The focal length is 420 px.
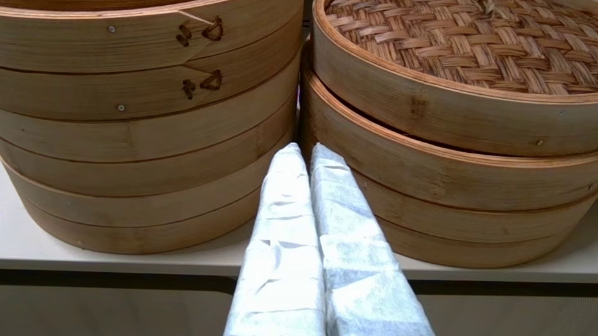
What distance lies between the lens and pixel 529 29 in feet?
1.08

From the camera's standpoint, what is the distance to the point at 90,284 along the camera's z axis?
342 millimetres

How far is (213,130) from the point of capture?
279mm

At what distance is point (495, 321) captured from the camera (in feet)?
1.31

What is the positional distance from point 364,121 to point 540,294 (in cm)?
22.8

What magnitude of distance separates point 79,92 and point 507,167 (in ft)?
0.88

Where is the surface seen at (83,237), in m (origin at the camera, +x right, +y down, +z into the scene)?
(-0.170, 0.055, 0.317)

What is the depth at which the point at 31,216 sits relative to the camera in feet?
1.11

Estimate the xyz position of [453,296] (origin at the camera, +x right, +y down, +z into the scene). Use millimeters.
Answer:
(132, 111, 369)

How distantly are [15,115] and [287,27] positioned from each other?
0.608 ft

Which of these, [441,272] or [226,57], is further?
[441,272]

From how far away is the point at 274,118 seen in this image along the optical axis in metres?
0.32

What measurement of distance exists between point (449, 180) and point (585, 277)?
169 mm

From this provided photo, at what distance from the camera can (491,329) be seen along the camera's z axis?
0.41 metres

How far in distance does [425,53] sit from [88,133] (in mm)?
236

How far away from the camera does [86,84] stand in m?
0.23

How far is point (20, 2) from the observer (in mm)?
205

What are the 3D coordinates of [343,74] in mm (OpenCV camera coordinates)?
(32, -69, 309)

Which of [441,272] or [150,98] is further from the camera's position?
[441,272]

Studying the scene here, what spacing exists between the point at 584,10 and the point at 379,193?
0.25 m
